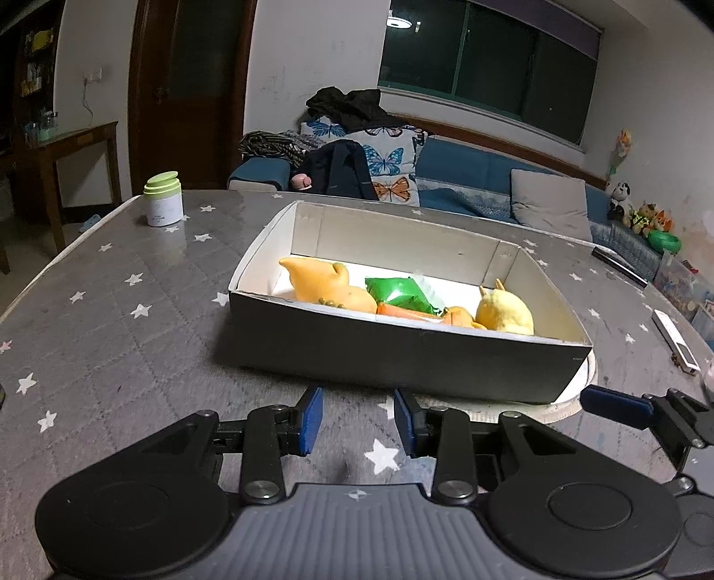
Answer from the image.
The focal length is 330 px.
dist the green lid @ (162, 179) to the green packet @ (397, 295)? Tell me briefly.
Somewhere around 39.4 centimeters.
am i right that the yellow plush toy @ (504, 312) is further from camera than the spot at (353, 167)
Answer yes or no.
no
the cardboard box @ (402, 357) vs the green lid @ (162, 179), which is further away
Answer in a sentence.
The green lid is the farther one.
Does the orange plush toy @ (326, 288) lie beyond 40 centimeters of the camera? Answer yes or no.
no
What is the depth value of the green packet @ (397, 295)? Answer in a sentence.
Its depth is about 29.7 centimeters.
